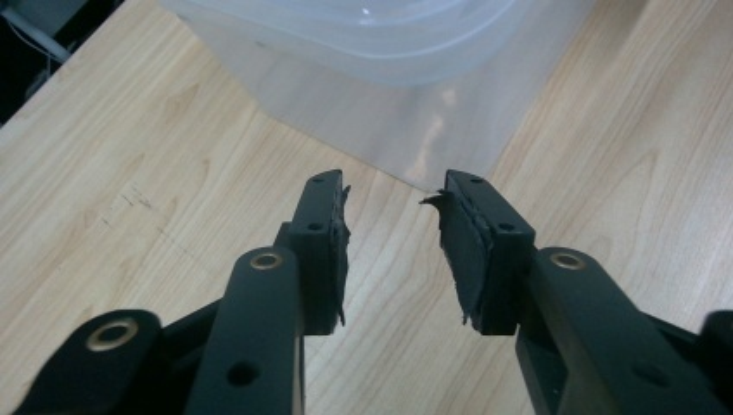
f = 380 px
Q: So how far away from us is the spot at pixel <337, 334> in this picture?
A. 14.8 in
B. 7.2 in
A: B. 7.2 in
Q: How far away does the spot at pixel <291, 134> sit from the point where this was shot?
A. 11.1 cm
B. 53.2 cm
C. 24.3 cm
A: C. 24.3 cm
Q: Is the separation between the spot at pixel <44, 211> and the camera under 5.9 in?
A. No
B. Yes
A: A. No
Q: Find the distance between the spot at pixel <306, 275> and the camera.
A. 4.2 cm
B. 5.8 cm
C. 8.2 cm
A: C. 8.2 cm
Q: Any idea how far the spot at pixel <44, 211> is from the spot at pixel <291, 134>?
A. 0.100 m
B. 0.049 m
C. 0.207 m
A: C. 0.207 m
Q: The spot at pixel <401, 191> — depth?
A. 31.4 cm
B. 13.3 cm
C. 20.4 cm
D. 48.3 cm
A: C. 20.4 cm
